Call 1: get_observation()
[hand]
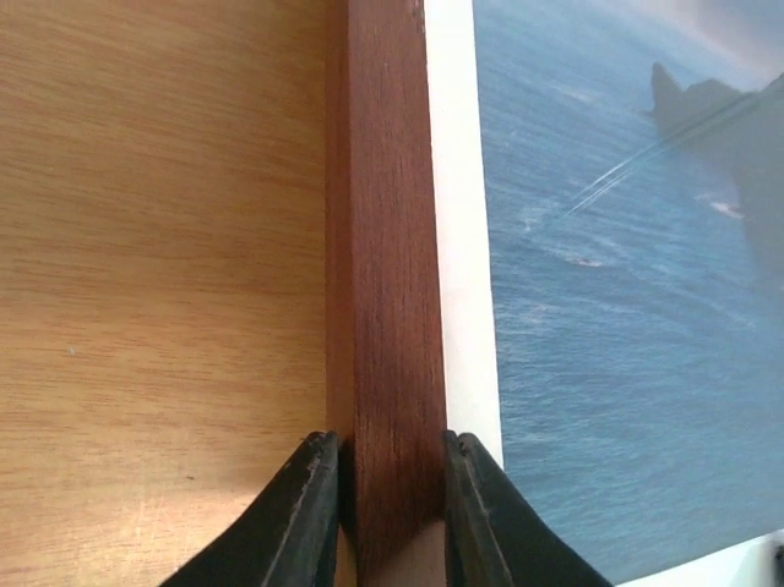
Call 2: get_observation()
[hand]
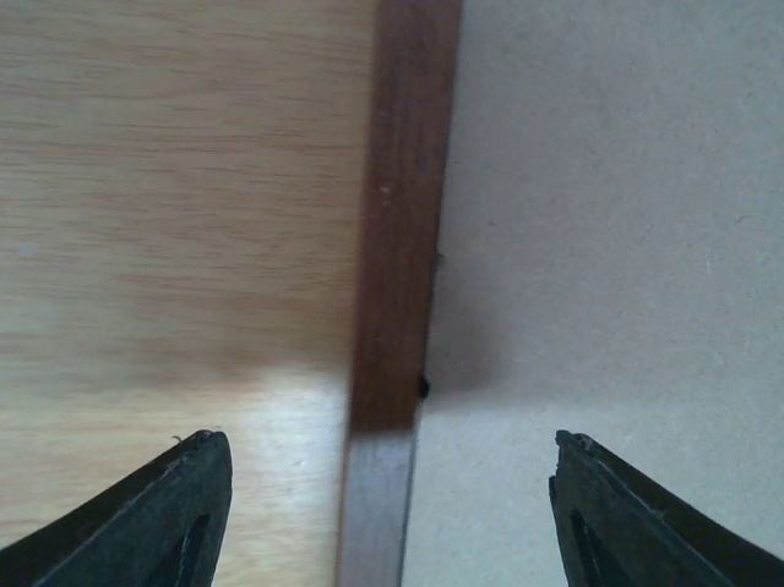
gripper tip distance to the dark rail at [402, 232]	0.047 m
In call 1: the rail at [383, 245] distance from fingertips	0.043 m
